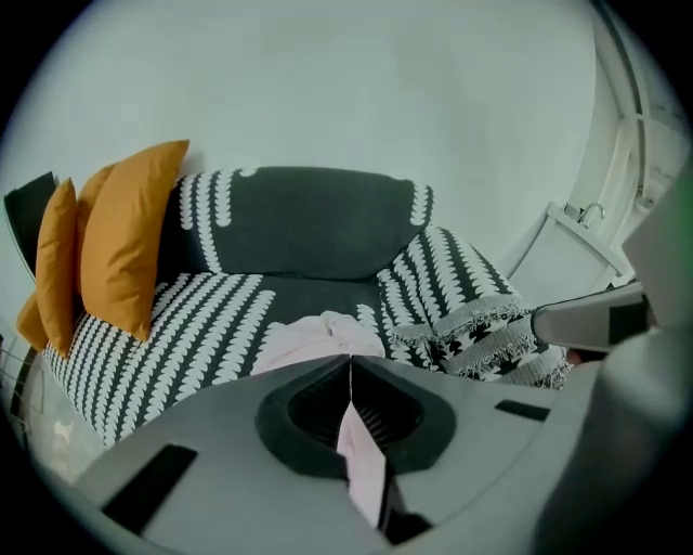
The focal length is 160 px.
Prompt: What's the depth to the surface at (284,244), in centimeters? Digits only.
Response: 43.3

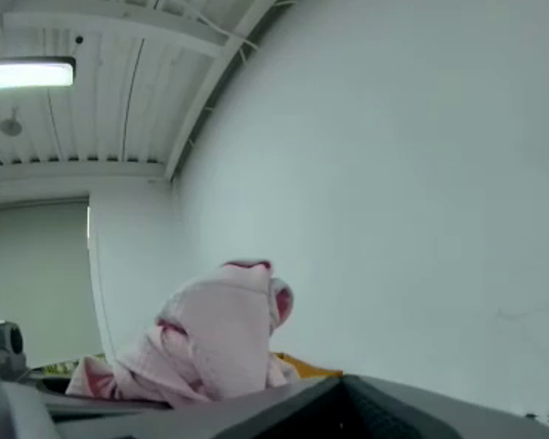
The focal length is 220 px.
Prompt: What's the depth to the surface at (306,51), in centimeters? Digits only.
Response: 104.0

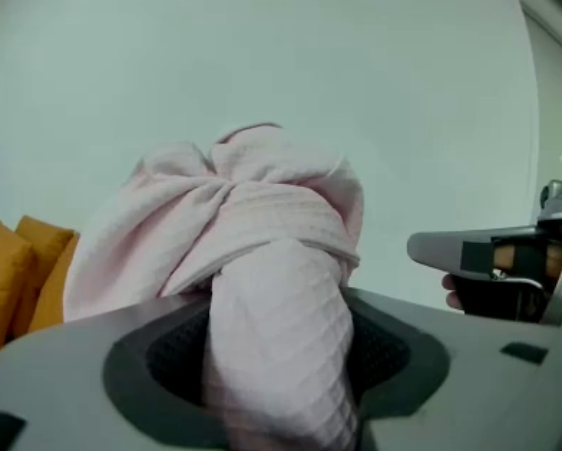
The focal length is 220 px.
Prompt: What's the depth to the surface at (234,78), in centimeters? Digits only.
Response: 55.4

